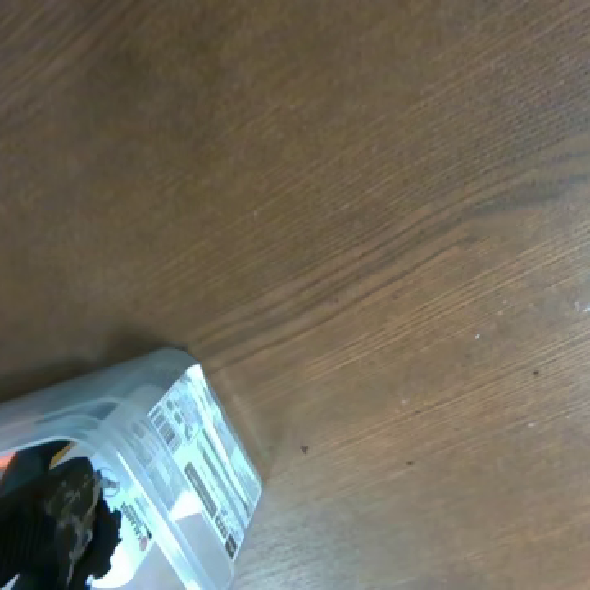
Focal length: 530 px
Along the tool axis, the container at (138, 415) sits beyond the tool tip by 12.7 cm.
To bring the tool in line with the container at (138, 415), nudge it left.
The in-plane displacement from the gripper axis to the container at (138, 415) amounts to 10.1 cm to the left and 8.2 cm down.
